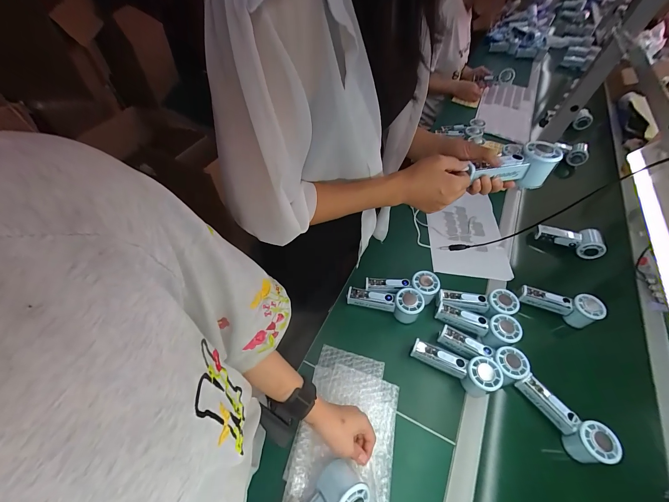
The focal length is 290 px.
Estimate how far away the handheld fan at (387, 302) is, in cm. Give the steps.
Edges: (347, 303), (425, 304)
Real size ~ 16.2 cm
Apparent size = sqrt((425 - 347)**2 + (304 - 303)**2) = 78 px
Depth = focal length * real size / apparent size = 290 * 16.2 / 78 = 60.2 cm
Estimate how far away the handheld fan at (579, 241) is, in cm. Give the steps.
Edges: (535, 239), (605, 245)
Real size ~ 18.2 cm
Apparent size = sqrt((605 - 535)**2 + (245 - 239)**2) = 70 px
Depth = focal length * real size / apparent size = 290 * 18.2 / 70 = 75.4 cm
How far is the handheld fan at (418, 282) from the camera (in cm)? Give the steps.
Edges: (366, 277), (436, 294)
Real size ~ 15.5 cm
Apparent size = sqrt((436 - 366)**2 + (294 - 277)**2) = 72 px
Depth = focal length * real size / apparent size = 290 * 15.5 / 72 = 62.4 cm
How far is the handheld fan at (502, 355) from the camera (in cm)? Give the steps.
Edges: (445, 324), (526, 377)
Real size ~ 18.5 cm
Apparent size = sqrt((526 - 445)**2 + (377 - 324)**2) = 97 px
Depth = focal length * real size / apparent size = 290 * 18.5 / 97 = 55.3 cm
